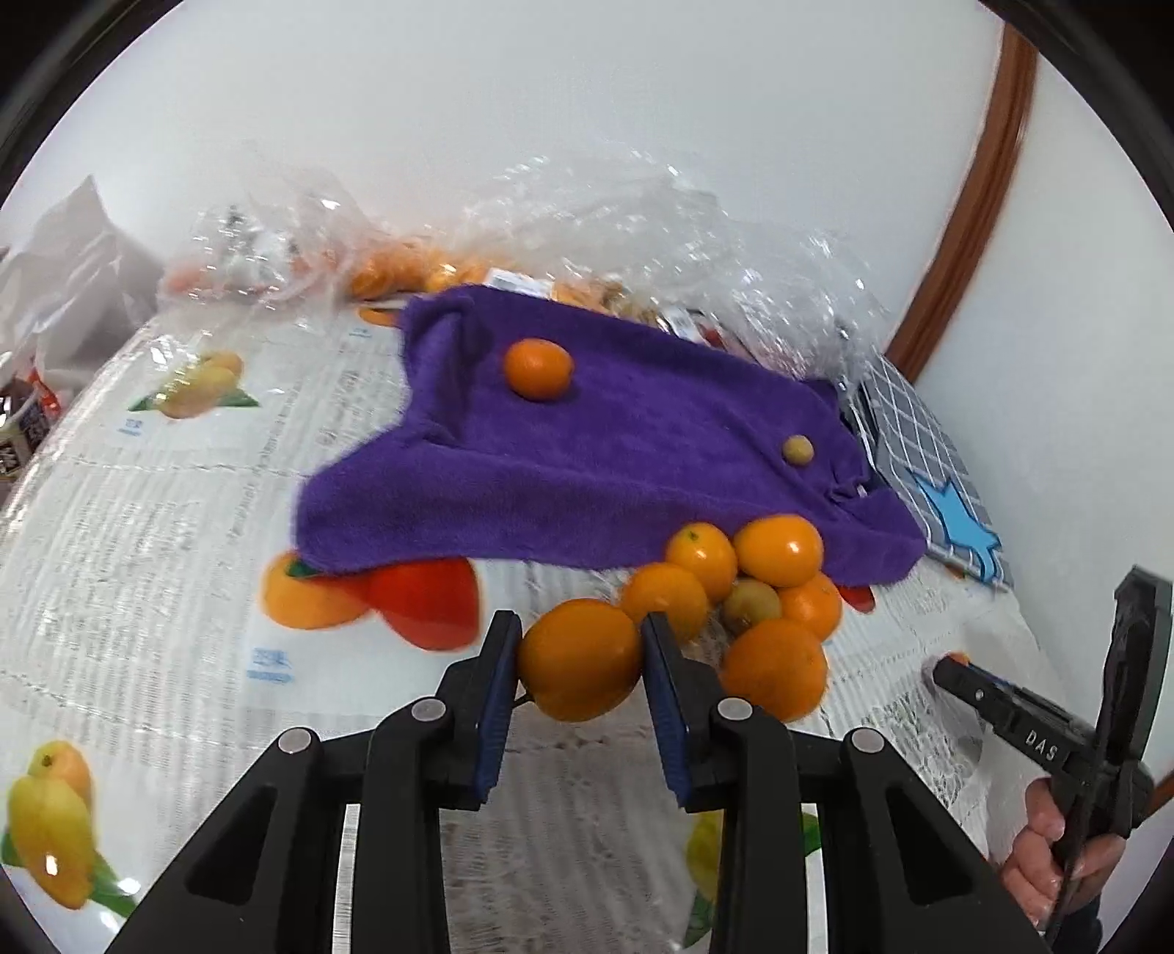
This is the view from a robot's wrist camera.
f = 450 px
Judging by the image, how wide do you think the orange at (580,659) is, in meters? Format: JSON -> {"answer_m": 0.032}
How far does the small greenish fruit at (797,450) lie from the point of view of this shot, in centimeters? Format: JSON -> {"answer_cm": 31.2}
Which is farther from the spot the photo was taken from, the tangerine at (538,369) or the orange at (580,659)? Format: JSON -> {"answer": "tangerine"}
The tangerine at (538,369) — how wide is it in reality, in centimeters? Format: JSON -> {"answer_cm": 4.1}
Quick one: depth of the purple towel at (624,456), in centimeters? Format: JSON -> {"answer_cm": 25.4}
